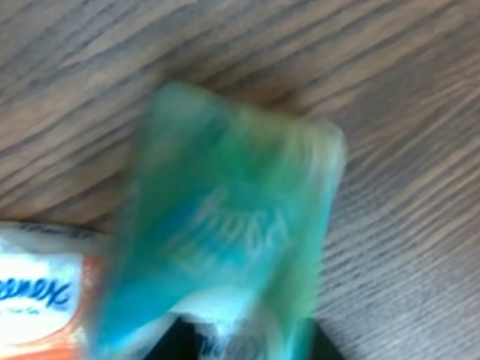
Does the packet at column 10, row 272 lie left or right of the jaws?
Left.

